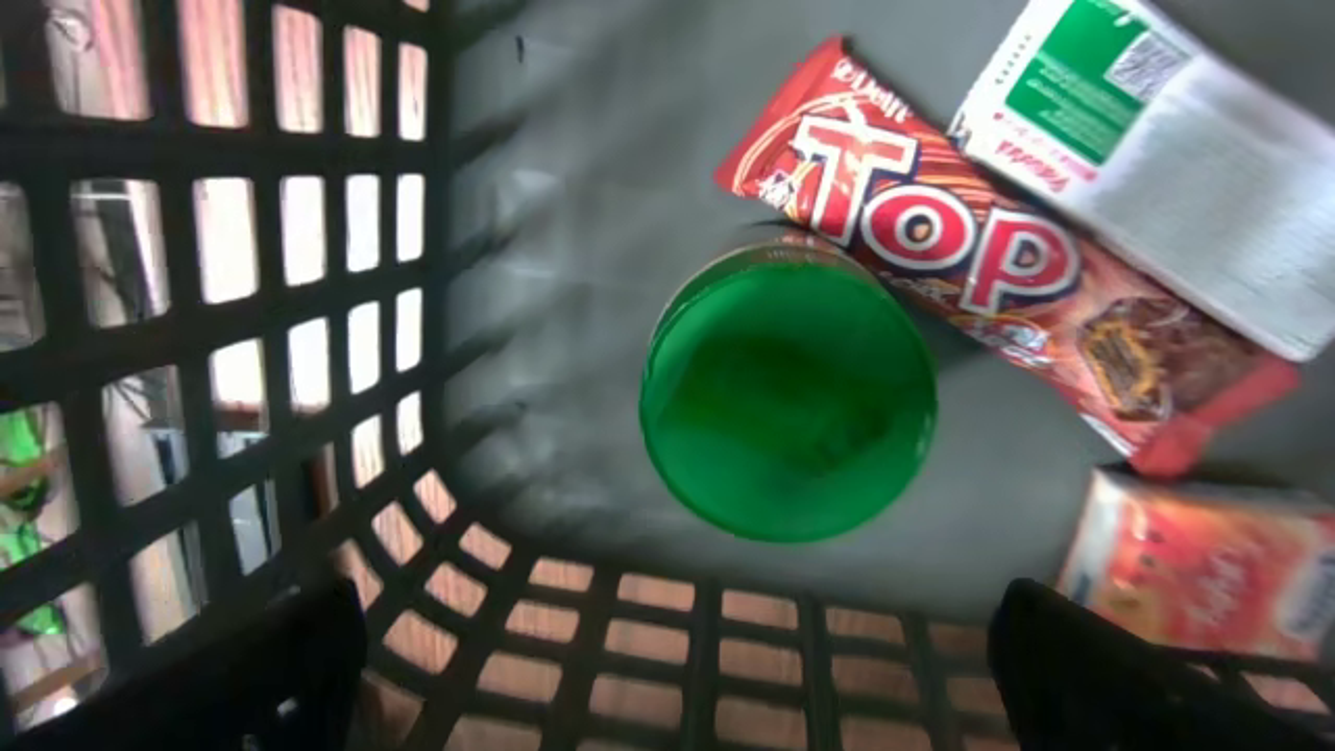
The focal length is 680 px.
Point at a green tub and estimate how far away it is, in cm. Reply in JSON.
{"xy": [789, 391], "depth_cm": 14.6}
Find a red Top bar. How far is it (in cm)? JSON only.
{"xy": [981, 263], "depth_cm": 19.9}
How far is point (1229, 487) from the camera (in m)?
0.22
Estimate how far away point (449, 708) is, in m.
0.18
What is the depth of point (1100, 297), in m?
0.20
